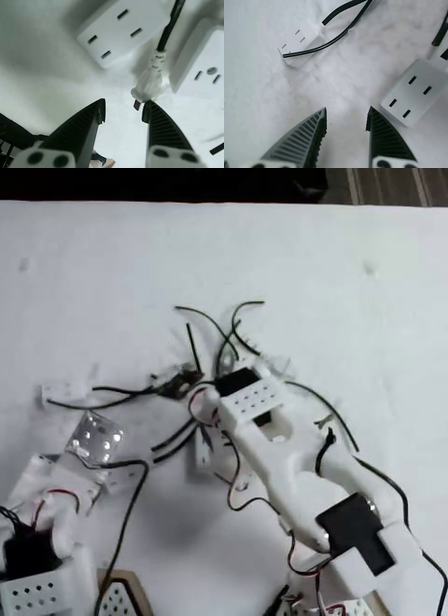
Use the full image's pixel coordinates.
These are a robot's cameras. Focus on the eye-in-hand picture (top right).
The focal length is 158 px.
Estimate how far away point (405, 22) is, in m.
0.139
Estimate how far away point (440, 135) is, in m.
0.120
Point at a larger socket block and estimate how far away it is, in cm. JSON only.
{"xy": [413, 92], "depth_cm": 13.0}
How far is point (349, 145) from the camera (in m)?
0.147
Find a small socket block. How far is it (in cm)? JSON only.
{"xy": [299, 41], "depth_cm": 16.1}
